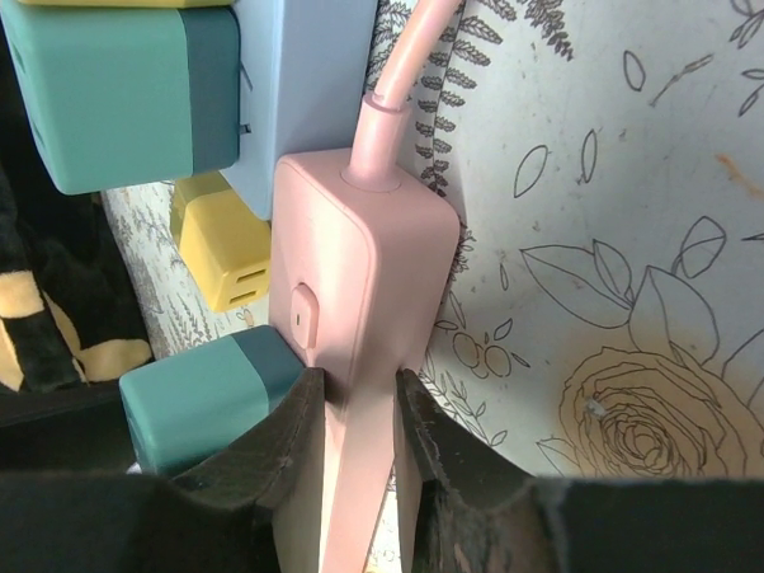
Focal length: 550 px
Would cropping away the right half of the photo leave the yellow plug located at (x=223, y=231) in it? Yes.
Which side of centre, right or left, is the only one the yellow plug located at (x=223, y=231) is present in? Left.
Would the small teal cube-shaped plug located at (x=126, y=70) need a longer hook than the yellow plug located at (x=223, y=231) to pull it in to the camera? No.
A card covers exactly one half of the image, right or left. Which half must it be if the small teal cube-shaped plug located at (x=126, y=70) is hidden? Left.
